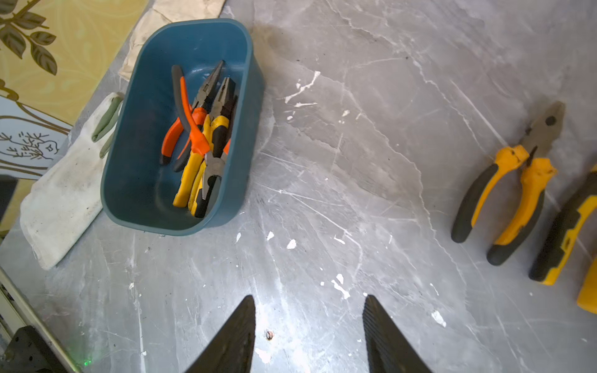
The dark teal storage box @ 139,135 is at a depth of 27.6 centimeters.
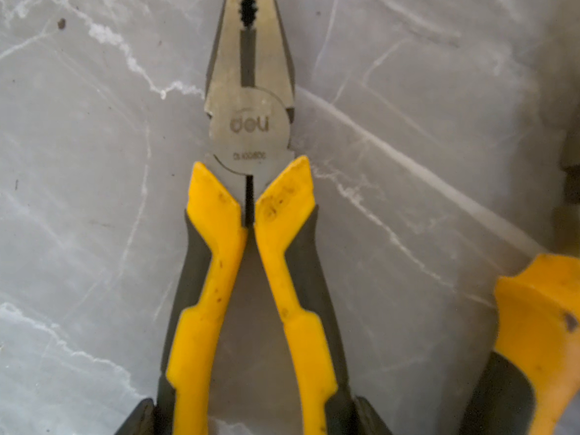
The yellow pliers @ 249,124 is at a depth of 8.6 centimeters.
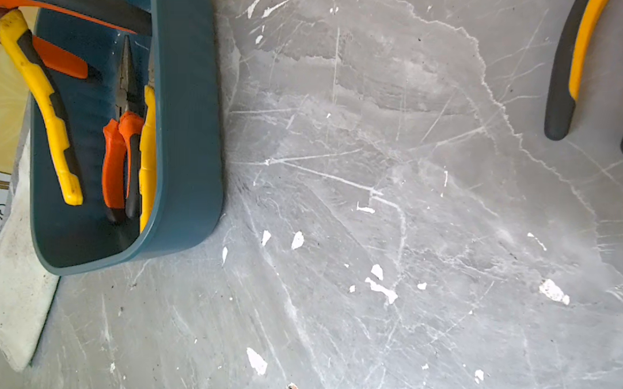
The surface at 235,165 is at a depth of 32.2 centimeters.
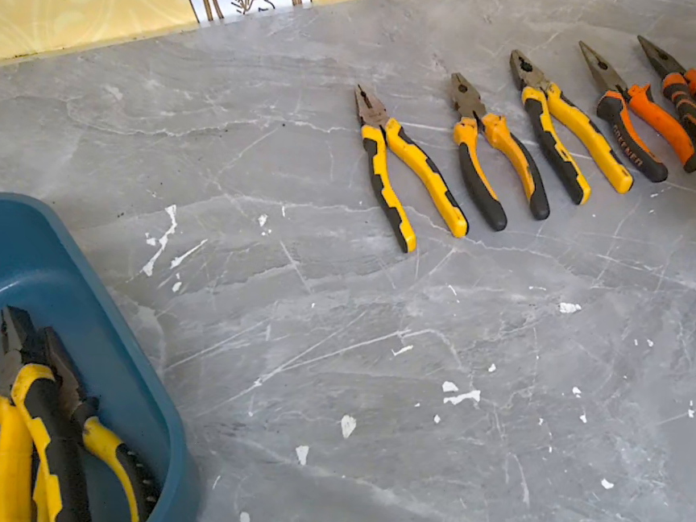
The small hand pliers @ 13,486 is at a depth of 31.5 centimeters.
